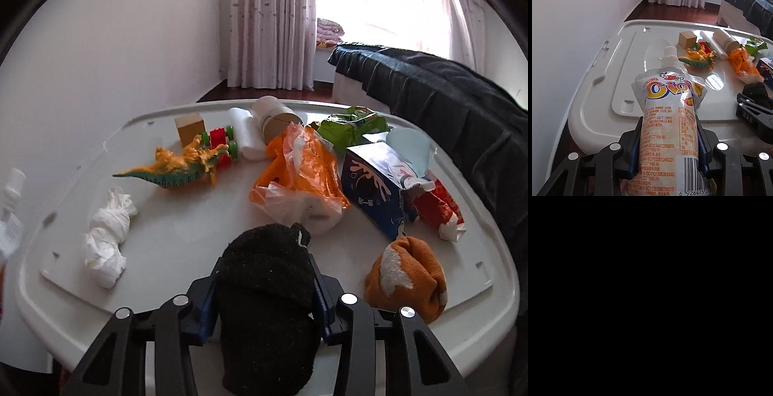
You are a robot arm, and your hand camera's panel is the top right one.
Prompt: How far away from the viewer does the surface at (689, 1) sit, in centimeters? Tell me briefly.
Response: Close to 160.1 centimeters.

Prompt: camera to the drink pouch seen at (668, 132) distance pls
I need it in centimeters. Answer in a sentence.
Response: The camera is 8.2 centimeters from the drink pouch seen at (668, 132).

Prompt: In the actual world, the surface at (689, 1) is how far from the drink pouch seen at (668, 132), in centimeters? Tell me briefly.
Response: Just about 208.5 centimeters.

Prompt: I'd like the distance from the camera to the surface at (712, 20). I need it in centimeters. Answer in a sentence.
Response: I'd estimate 141.8 centimeters.

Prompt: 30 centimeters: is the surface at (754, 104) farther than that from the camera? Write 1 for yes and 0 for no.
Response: 0

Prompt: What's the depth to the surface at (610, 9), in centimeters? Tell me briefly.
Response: Around 79.5 centimeters.

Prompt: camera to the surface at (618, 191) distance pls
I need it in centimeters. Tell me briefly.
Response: About 5.6 centimeters.

